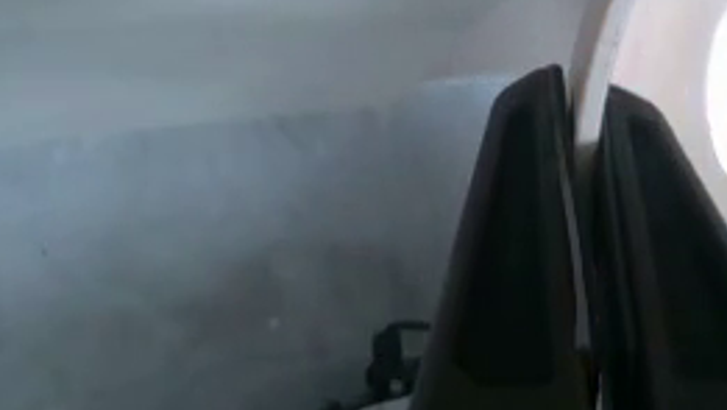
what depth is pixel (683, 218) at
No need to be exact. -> From the lens, pixel (683, 218) is about 0.09 meters away.
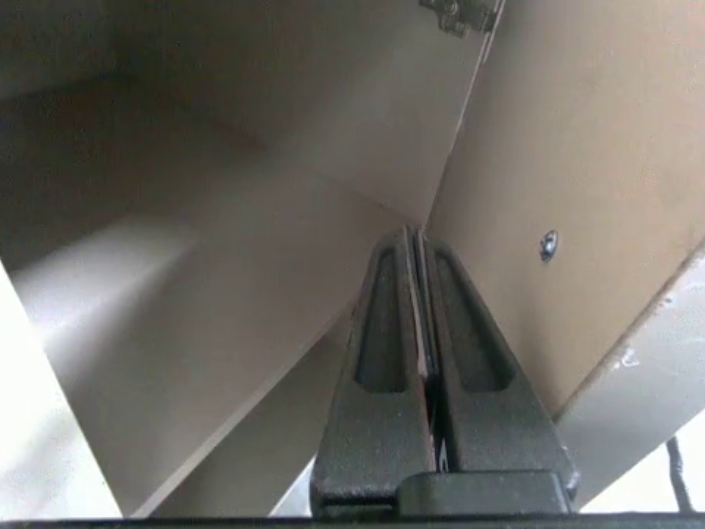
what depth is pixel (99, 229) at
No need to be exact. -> From the lens, pixel (99, 229) is about 0.45 meters away.
